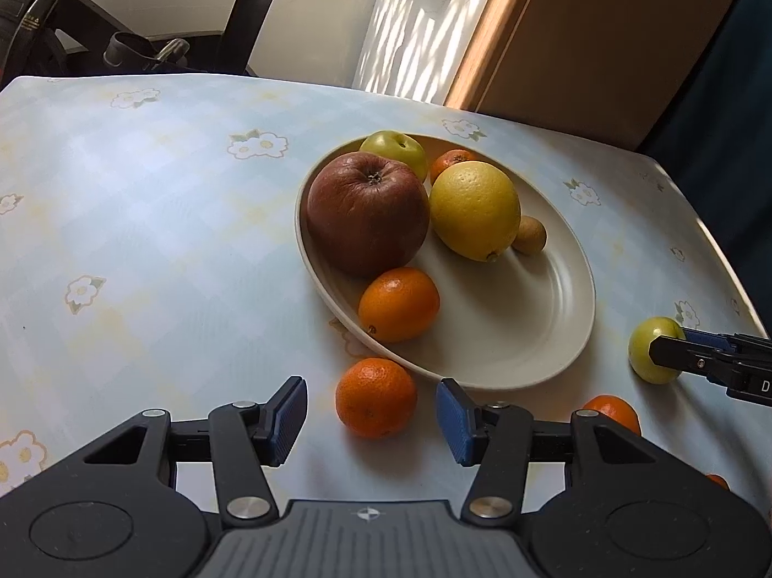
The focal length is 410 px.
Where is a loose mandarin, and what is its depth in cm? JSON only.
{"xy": [376, 397], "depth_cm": 16.5}
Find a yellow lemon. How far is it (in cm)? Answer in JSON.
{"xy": [475, 210], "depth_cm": 22.2}
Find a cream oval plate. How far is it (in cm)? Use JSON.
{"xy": [554, 313], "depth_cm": 25.1}
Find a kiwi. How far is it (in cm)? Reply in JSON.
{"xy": [530, 235], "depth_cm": 26.6}
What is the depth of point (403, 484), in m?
0.175
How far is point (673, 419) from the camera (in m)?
0.234
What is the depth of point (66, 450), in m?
0.138
